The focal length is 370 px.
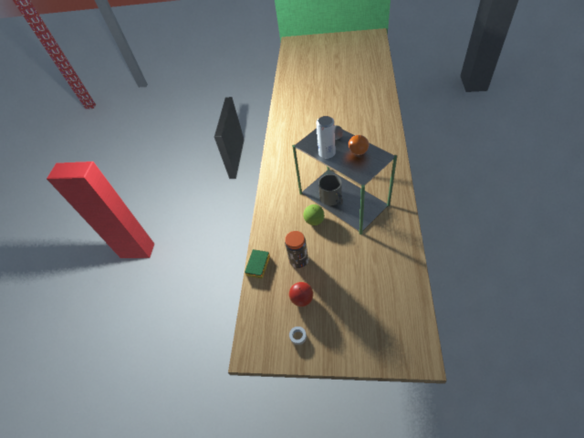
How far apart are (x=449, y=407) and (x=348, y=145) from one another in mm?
1299

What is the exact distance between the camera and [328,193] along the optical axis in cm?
134.2

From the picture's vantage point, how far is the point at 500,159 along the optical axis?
8.310ft

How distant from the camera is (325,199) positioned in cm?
137.3

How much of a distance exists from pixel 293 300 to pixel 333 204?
42.3cm

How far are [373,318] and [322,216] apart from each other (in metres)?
0.39

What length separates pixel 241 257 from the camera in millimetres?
2300

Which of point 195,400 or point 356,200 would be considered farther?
point 195,400

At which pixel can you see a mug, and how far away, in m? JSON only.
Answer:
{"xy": [330, 185], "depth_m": 1.426}

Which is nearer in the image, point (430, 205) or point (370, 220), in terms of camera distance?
point (370, 220)

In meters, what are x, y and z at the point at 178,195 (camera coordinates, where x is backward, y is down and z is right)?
(-2.682, -0.168, -0.818)

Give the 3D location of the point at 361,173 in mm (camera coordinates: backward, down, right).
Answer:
(-1144, -139, 214)

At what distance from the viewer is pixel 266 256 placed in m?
1.27

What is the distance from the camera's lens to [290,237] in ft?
3.85

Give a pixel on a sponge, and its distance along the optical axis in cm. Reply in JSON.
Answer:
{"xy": [257, 264], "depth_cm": 125.3}

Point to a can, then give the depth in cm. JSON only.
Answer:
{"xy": [326, 137], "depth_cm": 112.5}

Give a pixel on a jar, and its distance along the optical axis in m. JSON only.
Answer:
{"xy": [297, 249], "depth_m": 1.163}

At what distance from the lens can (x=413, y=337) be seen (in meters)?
1.08

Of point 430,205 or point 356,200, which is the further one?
point 430,205

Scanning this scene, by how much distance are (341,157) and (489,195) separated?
1.60 metres

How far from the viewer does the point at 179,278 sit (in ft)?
7.42
